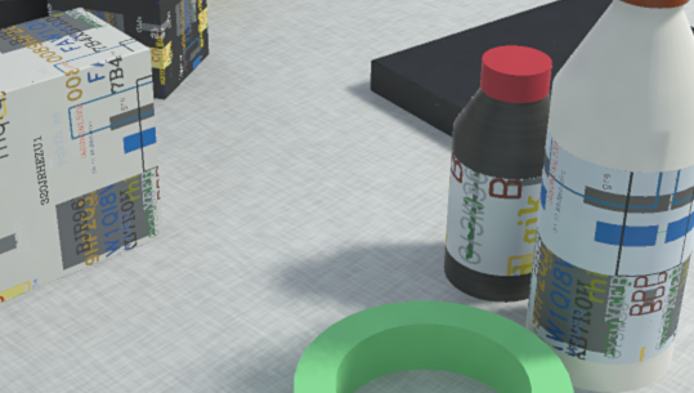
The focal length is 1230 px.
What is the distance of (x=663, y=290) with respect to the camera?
48.7 cm

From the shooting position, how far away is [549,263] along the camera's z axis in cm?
49.7

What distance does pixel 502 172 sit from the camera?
20.73 inches

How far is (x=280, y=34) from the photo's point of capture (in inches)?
32.06

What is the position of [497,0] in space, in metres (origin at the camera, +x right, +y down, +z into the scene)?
(0.108, -0.140, 0.871)

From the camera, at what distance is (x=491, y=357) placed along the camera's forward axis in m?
0.50

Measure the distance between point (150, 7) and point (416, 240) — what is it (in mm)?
217

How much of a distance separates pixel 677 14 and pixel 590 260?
0.332 feet

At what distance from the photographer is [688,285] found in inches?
22.66

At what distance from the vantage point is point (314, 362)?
1.593 feet

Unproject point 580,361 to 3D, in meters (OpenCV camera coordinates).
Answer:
(0.096, 0.068, 0.505)

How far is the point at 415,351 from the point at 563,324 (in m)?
0.06

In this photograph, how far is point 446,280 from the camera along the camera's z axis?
0.58 metres

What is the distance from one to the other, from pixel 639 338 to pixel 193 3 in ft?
1.22

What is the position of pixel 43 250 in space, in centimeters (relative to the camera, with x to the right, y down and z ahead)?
(-13.7, 2.4, 55.9)

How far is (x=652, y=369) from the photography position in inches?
20.05
